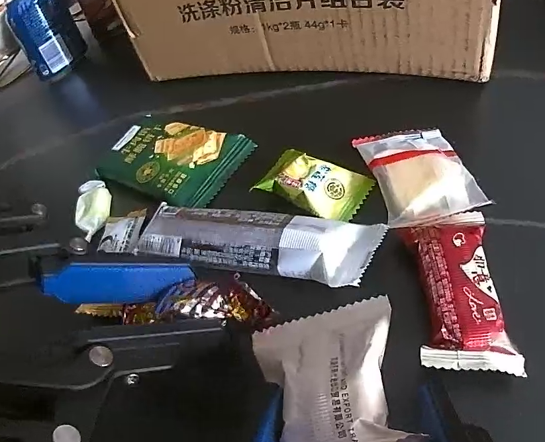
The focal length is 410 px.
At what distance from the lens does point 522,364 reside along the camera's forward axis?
10.2 cm

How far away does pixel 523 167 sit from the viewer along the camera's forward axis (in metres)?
0.161

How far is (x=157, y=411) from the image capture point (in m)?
0.138

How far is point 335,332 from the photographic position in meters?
0.122

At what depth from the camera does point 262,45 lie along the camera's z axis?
236mm

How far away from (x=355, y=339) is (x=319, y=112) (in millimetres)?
139

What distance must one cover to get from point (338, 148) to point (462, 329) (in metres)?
0.113

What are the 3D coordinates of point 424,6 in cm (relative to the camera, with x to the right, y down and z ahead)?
(7.0, -11.3, 17.7)

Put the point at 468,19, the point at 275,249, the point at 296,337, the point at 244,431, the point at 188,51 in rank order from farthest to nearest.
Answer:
the point at 188,51 > the point at 468,19 > the point at 275,249 > the point at 296,337 > the point at 244,431

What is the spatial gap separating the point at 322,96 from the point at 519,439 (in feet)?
0.645

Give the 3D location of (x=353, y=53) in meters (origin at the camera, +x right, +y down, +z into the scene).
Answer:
(0.043, -0.098, 0.219)

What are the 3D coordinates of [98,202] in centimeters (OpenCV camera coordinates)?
(-9.5, -1.3, 20.9)

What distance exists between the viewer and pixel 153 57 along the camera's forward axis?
269 millimetres

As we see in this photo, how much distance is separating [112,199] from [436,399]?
0.194 meters

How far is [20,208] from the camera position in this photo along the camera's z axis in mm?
144

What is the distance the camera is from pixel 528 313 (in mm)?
121

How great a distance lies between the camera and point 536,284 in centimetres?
12.7

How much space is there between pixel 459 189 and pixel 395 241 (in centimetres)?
3.4

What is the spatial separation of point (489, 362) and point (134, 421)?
0.129 m

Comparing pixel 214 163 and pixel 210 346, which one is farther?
pixel 214 163

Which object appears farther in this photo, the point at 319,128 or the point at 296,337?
the point at 319,128

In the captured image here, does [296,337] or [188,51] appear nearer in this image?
[296,337]

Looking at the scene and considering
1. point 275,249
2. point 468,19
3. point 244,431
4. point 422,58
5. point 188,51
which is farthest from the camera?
point 188,51
